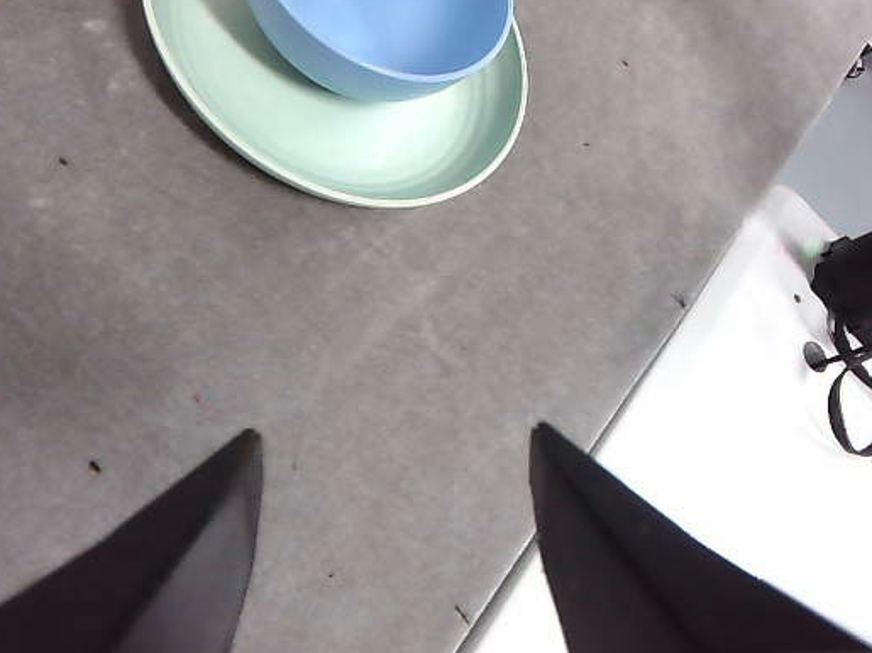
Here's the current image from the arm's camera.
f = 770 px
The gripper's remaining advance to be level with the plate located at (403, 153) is 0.280 meters.
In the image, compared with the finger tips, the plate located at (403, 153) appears higher.
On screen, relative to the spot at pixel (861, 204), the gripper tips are lower.
